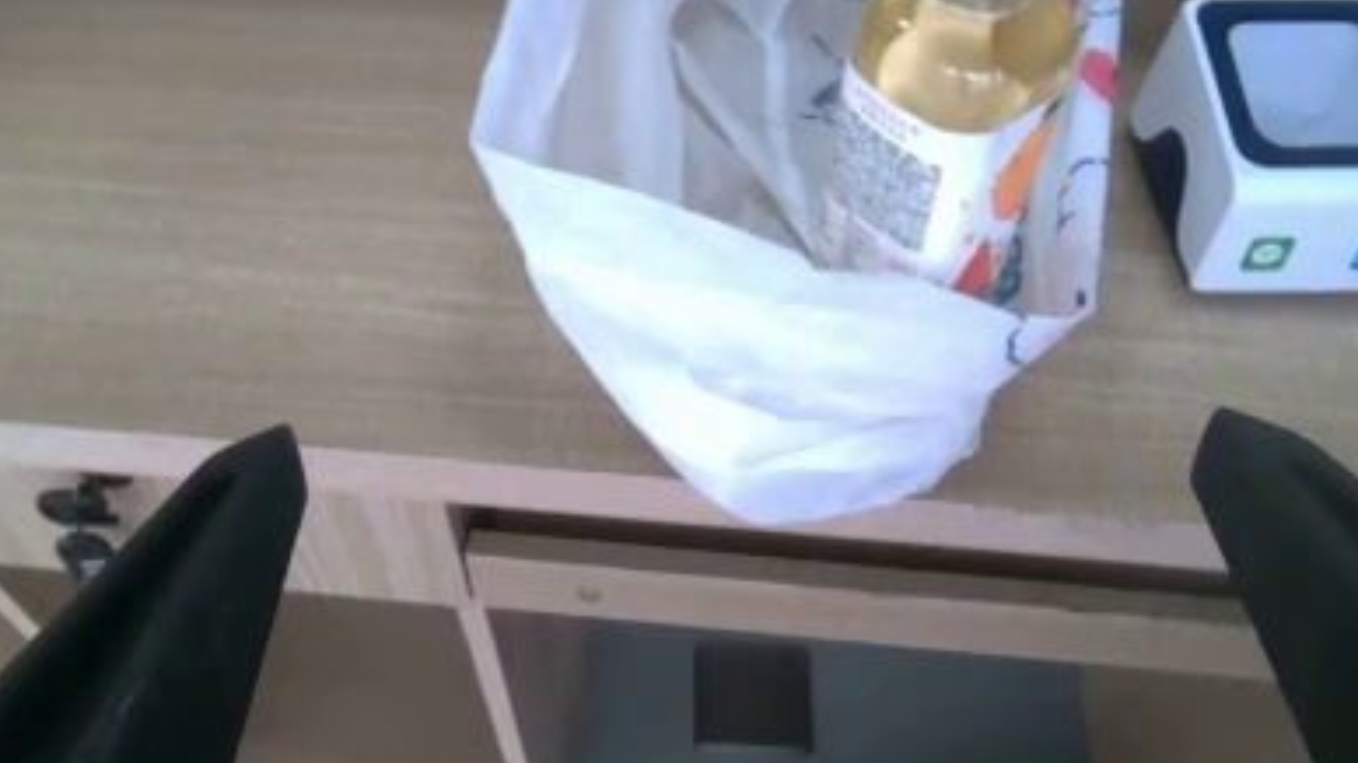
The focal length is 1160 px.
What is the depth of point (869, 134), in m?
0.370
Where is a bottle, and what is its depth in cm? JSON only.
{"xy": [967, 36], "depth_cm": 33.2}
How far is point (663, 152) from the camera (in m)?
0.476
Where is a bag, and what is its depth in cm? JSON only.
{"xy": [803, 376], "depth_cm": 37.8}
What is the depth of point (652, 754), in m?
1.113
